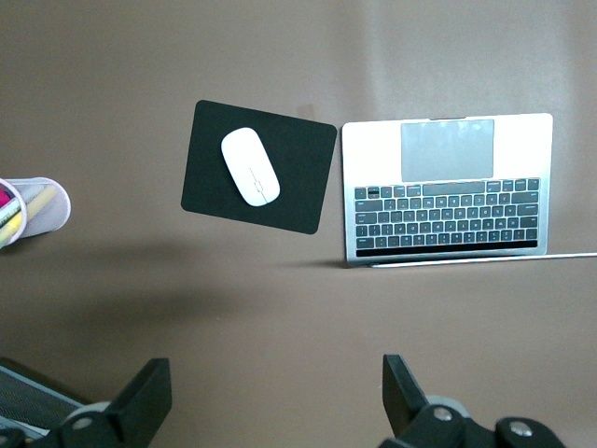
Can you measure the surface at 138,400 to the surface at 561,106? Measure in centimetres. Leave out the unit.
62.3
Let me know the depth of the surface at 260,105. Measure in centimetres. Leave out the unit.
51.4
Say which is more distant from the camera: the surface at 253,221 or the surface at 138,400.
surface at 253,221
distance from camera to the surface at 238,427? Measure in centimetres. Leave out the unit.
58.4
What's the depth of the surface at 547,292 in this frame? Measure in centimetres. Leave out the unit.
55.1
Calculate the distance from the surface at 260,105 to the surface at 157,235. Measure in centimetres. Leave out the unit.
24.5
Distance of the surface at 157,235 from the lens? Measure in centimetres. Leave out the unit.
54.0
